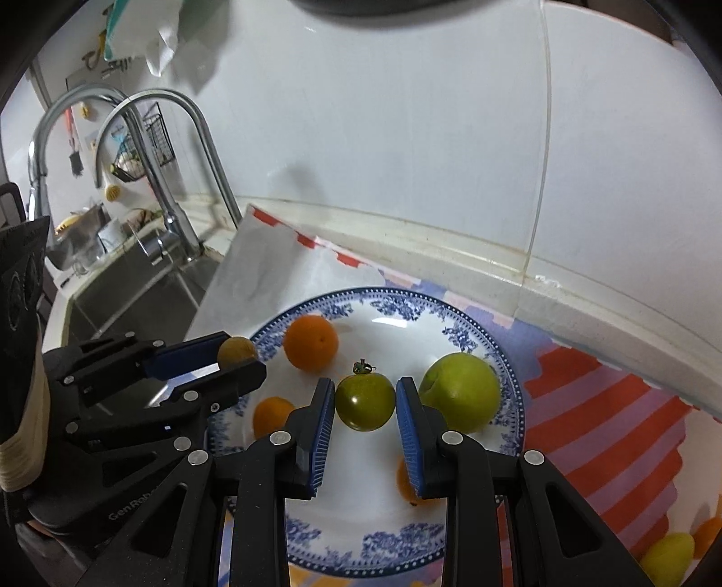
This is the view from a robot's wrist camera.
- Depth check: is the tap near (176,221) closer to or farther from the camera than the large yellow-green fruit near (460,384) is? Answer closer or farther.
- Farther
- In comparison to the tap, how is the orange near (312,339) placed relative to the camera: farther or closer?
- Closer
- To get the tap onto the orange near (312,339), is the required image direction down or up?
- Down
